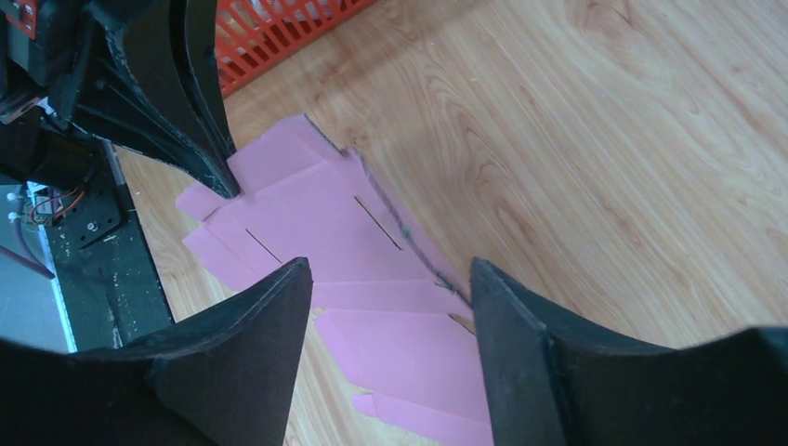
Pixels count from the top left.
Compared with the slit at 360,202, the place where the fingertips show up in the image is lower.
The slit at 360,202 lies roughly 41 millimeters from the fingertips.
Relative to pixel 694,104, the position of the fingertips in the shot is lower.
